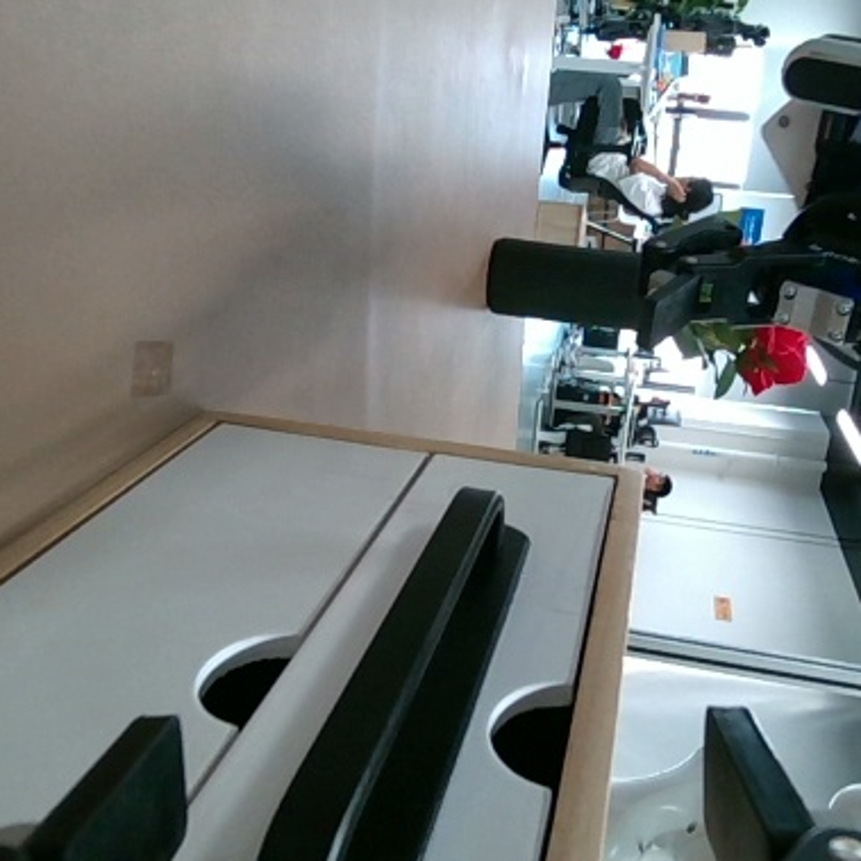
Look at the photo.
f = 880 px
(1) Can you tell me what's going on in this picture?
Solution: The view is turned on its side and shows a white drawer unit with wood-coloured edges and a black handle close to the camera. Behind it are black robotic equipment, a red flower and a bright office with desks and people. Dark gripper fingers show at the edge of the frame.
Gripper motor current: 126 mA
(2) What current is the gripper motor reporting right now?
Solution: 126 mA
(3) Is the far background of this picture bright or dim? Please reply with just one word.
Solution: Bright
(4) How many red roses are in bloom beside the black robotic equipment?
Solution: There is one red rose there.
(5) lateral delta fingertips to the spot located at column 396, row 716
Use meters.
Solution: Left 0.013 m.
